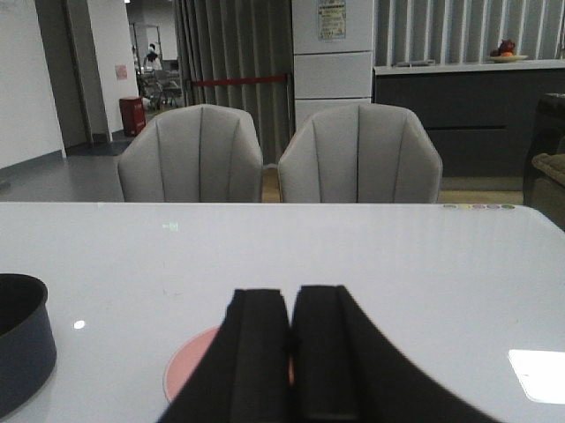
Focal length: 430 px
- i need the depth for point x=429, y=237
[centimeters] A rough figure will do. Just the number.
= 77
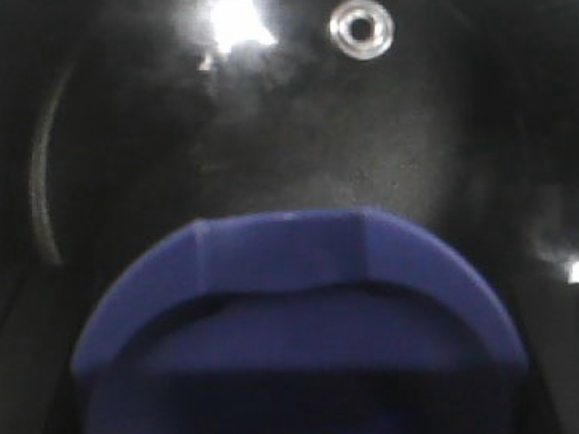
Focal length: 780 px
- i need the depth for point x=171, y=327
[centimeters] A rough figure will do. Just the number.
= 10
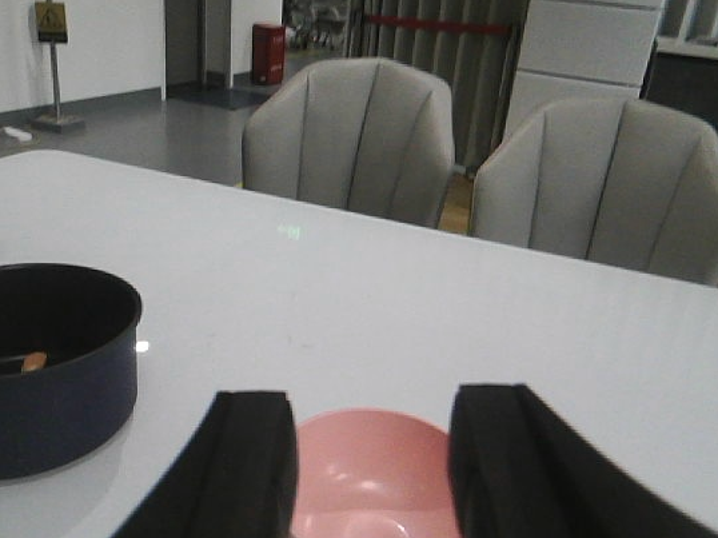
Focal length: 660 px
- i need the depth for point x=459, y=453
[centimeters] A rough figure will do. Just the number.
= 11
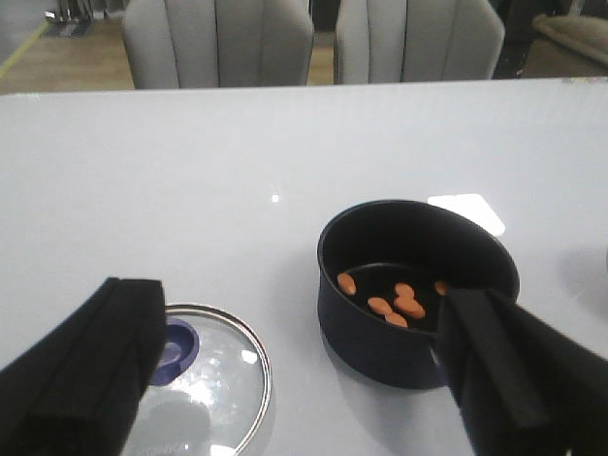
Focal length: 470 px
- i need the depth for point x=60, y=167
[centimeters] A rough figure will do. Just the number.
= 65
